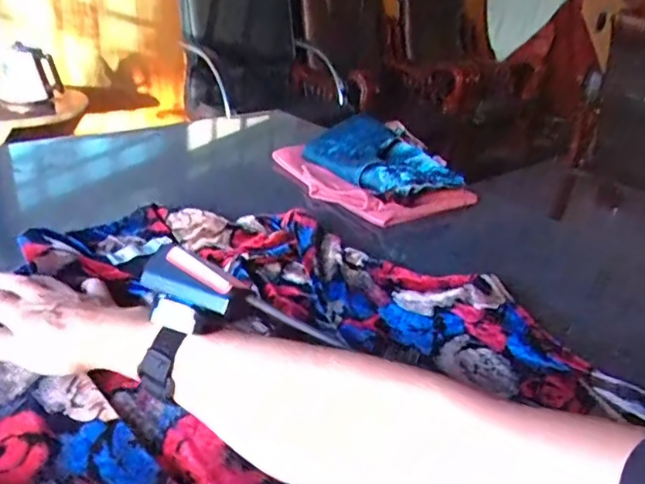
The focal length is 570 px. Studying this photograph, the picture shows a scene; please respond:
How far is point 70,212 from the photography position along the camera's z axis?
2.109m

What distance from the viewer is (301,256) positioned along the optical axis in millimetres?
560

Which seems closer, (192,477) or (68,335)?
(192,477)

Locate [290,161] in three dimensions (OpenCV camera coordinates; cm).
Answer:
(-4.5, -11.2, 79.0)

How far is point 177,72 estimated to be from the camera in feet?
6.569

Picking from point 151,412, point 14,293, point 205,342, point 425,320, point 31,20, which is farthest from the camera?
point 31,20

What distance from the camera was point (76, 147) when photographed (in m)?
2.015

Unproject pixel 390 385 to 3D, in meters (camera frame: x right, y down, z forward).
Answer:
(0.034, 0.070, 0.279)

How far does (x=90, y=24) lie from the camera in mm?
1843

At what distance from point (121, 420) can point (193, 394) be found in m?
0.066

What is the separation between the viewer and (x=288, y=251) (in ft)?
1.857

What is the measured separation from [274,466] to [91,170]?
1.998m

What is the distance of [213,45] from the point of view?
2.125 meters

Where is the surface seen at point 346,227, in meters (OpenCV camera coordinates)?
(0.030, -0.018, 0.722)

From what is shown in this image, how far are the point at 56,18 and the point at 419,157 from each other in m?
1.528

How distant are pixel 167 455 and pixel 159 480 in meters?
0.021

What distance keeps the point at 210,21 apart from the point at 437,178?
1634 mm

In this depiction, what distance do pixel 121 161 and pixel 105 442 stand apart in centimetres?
192.9

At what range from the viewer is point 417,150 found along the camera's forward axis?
0.775 metres

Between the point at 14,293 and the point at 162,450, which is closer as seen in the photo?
the point at 162,450

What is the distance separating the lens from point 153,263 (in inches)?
14.00

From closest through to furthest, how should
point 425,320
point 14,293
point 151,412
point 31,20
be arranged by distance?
1. point 151,412
2. point 14,293
3. point 425,320
4. point 31,20

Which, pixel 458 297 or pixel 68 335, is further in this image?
pixel 458 297
